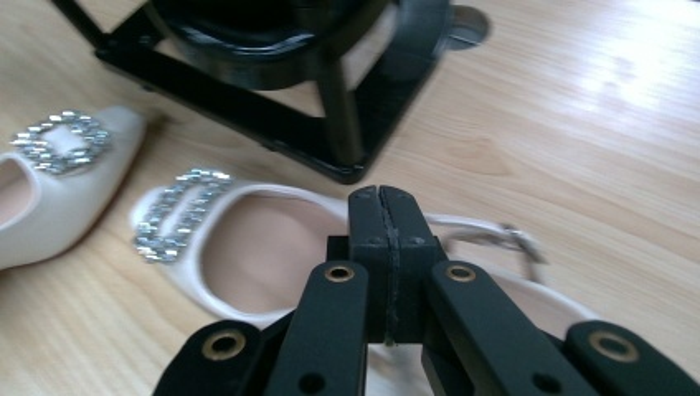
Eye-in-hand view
Need depth of point 93,210 from the camera.
a. 22 cm
b. 35 cm
-> a.
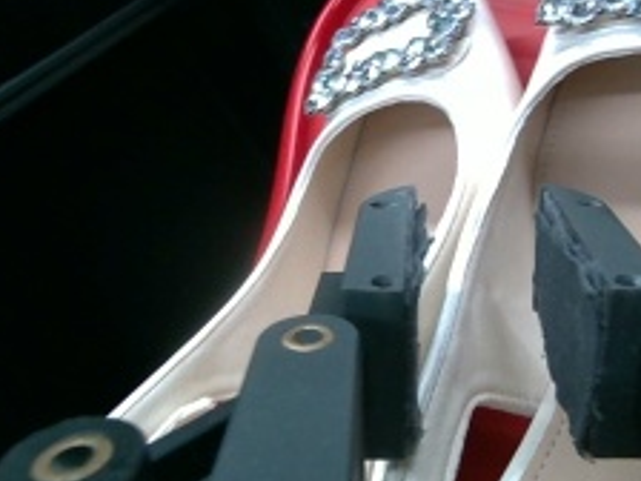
Need depth of point 198,95 from the camera.
a. 56 cm
b. 118 cm
-> b.
